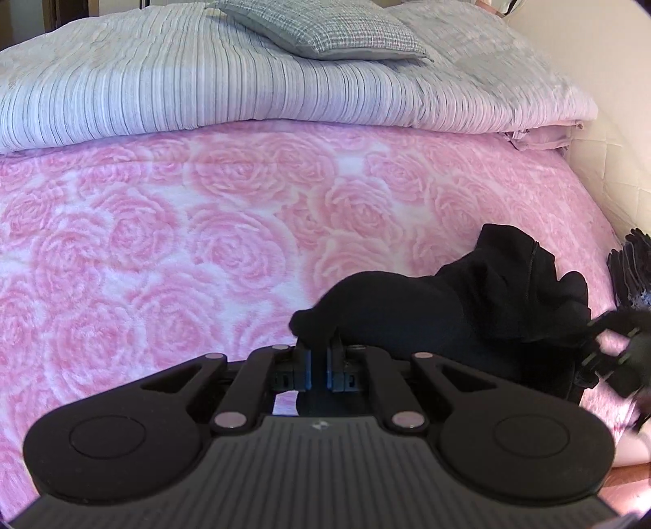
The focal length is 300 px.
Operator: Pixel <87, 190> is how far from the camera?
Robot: Seen from the camera, pixel <87, 190> lies at a depth of 34.1cm.
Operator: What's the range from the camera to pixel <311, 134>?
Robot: In this image, the depth of pixel <311, 134> is roughly 48.3cm.
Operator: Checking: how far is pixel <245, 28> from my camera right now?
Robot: The camera is separated from pixel <245, 28> by 47.9cm.
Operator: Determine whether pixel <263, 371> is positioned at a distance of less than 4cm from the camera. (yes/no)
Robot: No
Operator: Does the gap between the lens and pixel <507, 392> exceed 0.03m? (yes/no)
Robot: Yes
